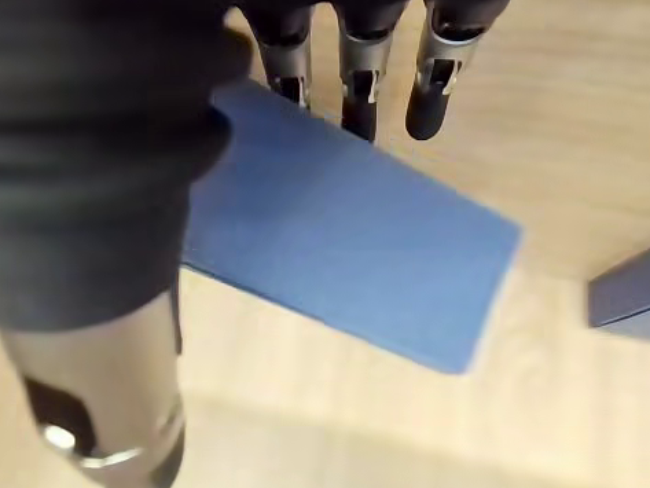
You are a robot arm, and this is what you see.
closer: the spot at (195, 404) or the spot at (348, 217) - The spot at (348, 217)
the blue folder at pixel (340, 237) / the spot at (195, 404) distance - 25.6 centimeters
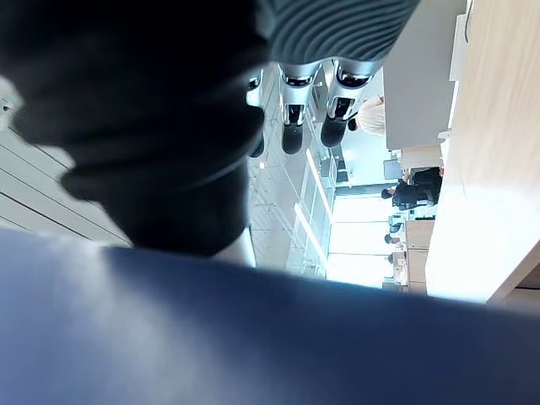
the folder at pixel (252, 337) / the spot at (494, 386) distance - 4.8 centimeters
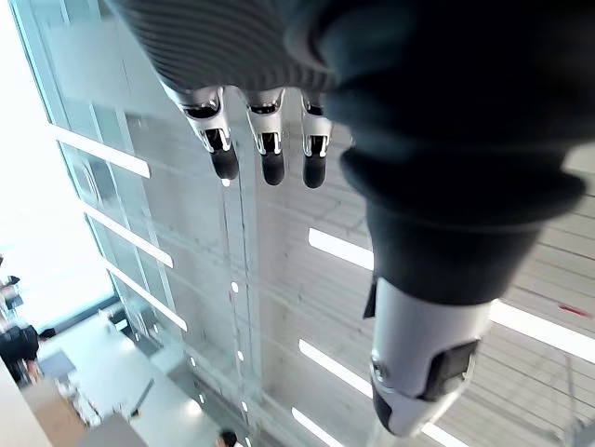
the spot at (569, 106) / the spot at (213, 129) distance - 11.3 centimeters
